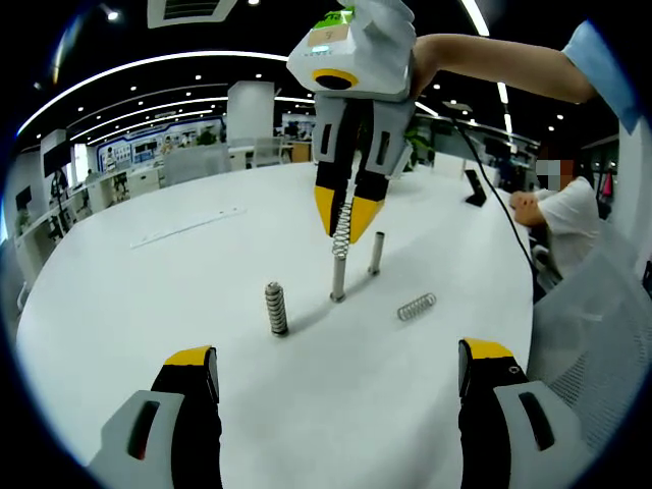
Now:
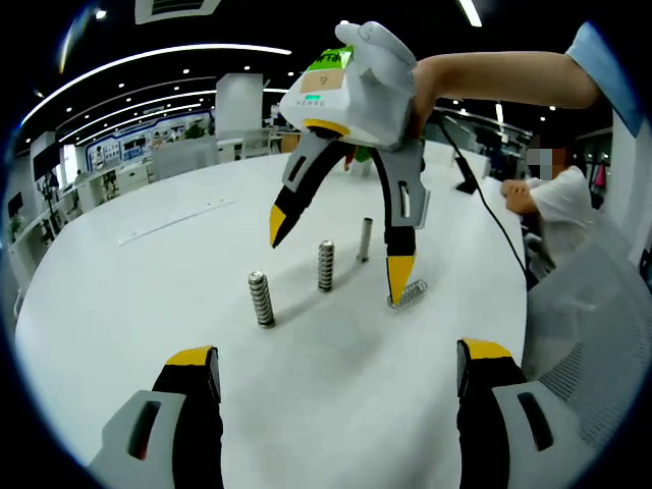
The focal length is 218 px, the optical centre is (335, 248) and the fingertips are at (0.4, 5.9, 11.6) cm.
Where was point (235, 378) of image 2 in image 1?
[246, 384]
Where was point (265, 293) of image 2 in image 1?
[280, 304]
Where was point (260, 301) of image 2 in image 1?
[275, 310]
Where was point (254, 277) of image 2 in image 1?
[270, 288]
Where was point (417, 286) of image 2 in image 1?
[426, 299]
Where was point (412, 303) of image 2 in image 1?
[421, 315]
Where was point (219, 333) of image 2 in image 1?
[231, 341]
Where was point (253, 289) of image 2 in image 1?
[269, 300]
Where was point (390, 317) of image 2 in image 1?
[399, 328]
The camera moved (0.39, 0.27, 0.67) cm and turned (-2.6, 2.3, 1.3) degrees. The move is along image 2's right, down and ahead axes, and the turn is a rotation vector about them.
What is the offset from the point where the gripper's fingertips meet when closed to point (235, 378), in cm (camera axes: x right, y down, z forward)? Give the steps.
Same point in image 1: (246, 384)
Lens distortion: too large to triangulate
Depth by eye ≈ 13.9 cm
Right of the camera ≈ -8.1 cm
Down from the camera ≈ 10.5 cm
Offset = (right, down, depth) - fingertips = (-8.1, 10.5, 13.9) - (0.4, 5.9, 11.6) = (-8.5, 4.6, 2.3) cm
Between the fingers? no
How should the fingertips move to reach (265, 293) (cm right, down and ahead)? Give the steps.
Same point in image 1: (280, 304)
Lens distortion: small
With the camera's turn undone = (280, 304) rotated by (2.6, -2.3, -1.3) degrees = (272, 295)
Disparity in x = 272 - 265 = 7 px, too small to triangulate
Depth by eye ≈ 17.0 cm
Right of the camera ≈ -5.8 cm
Down from the camera ≈ 3.8 cm
Offset = (right, down, depth) - fingertips = (-5.8, 3.8, 17.0) - (0.4, 5.9, 11.6) = (-6.2, -2.1, 5.4) cm
Between the fingers? no
